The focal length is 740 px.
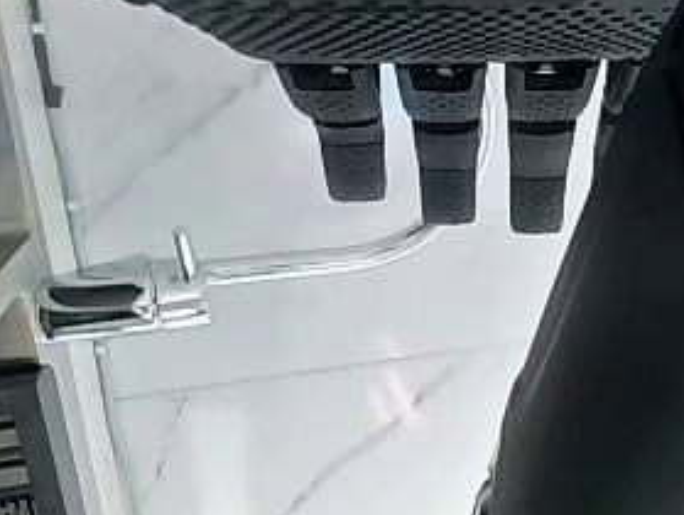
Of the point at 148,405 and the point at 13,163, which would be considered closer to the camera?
the point at 13,163

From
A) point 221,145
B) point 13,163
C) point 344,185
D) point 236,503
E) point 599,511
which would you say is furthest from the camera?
point 236,503

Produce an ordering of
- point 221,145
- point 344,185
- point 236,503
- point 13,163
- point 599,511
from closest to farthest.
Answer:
point 599,511 → point 344,185 → point 13,163 → point 221,145 → point 236,503

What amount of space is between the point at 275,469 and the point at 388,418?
107 millimetres

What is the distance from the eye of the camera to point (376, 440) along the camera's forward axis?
0.712 m

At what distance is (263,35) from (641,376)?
2.55 inches

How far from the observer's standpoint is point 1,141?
18.52 inches

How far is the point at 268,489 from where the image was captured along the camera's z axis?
2.332 ft

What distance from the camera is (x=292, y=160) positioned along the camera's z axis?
59.9 centimetres

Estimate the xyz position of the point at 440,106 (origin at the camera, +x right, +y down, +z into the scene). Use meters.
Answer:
(0.020, -0.031, 0.152)

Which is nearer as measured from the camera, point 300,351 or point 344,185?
point 344,185

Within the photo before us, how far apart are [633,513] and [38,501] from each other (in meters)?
0.495

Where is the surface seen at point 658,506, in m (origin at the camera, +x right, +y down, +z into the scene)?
(0.027, 0.022, 0.061)

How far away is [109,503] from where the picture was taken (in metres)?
0.646

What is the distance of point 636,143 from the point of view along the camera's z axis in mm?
56

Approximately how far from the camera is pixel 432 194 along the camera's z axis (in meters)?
0.189

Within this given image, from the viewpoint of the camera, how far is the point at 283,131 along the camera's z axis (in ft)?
1.935

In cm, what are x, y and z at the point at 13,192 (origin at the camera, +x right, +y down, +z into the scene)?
(-18.7, -3.9, 48.2)

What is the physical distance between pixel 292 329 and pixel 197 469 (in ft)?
0.482

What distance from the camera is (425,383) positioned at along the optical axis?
27.46 inches

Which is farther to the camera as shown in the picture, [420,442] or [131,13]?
[420,442]

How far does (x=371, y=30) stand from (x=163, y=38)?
0.491 metres

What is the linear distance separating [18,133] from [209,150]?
0.141 metres
